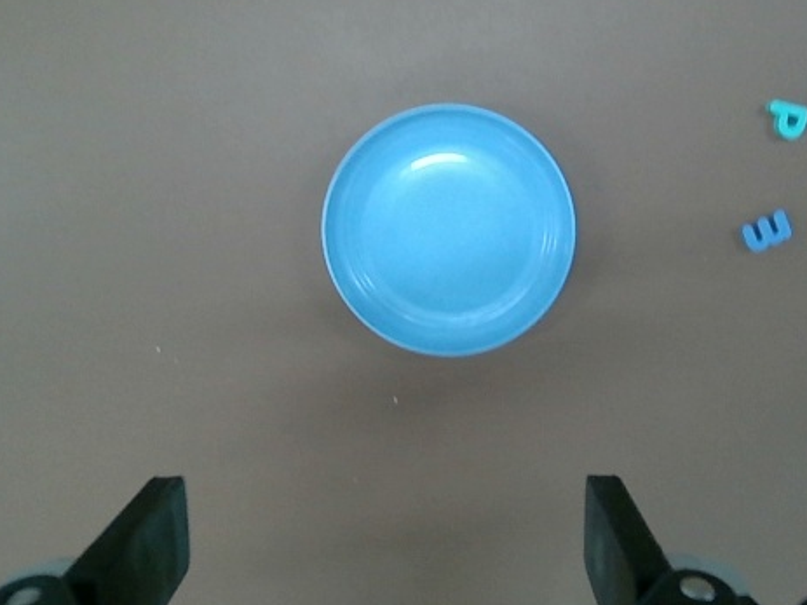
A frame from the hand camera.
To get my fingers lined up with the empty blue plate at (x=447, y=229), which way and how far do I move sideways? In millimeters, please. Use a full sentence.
The arm's lateral step to align the jaws with the empty blue plate at (x=447, y=229) is 23 millimeters to the right.
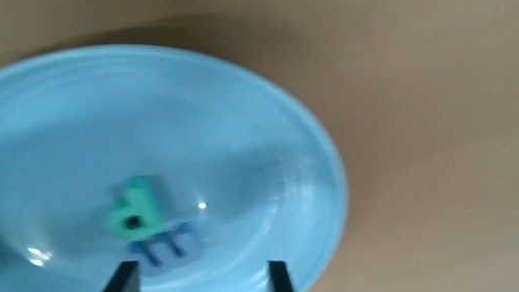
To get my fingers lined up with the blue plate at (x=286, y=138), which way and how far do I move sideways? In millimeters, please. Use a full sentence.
The arm's lateral step to align the jaws with the blue plate at (x=286, y=138) is 36 millimeters to the right.
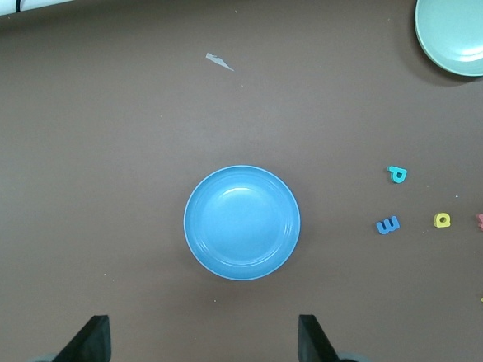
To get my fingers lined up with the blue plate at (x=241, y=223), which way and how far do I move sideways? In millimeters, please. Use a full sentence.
The arm's lateral step to align the jaws with the blue plate at (x=241, y=223) is 39 millimeters to the right.
